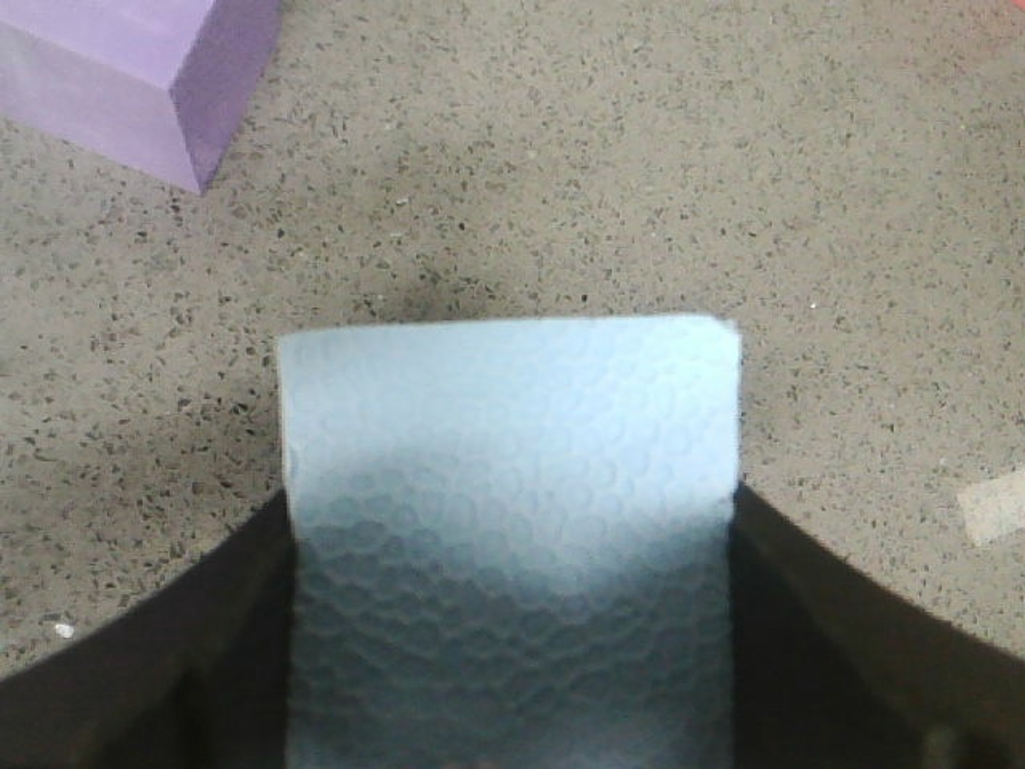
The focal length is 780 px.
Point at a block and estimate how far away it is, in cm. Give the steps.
Pixel: (510, 487)
Edge pixels: (298, 542), (726, 542)
Size in the image = 726 - 298 = 428 px
True size ≈ 5.4 cm
Distance from the camera = focal length × true size / size in the image = 780 × 5.4 / 428 = 9.8 cm
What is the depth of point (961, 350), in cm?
29.0
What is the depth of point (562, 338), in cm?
10.0
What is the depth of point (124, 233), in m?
0.223
